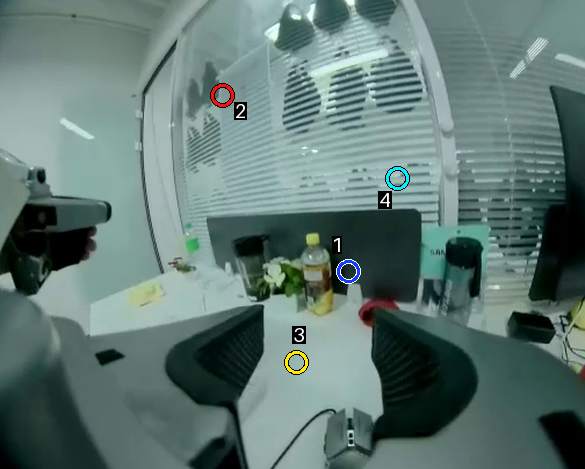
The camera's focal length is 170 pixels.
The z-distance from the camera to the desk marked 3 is 30.5cm.
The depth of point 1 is 43.1cm.
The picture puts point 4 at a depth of 36.2cm.
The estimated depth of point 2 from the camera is 65.3cm.
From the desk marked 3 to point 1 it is 24.3cm.
